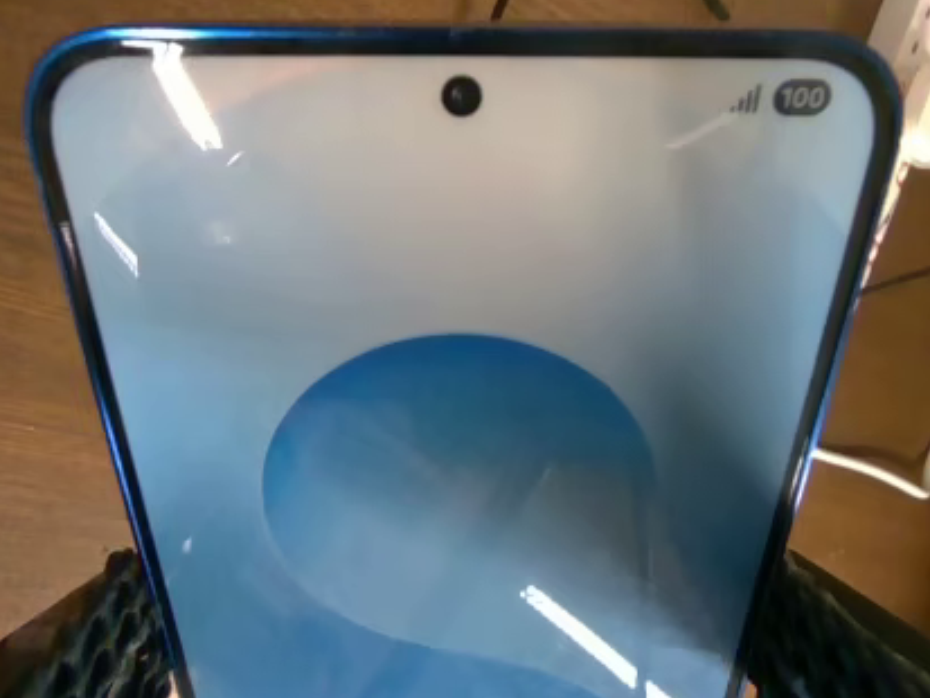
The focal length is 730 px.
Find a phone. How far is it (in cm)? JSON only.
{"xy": [462, 255], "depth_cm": 7.2}
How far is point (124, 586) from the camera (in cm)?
8.3
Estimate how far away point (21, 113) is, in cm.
25.8
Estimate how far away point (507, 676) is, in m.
0.090
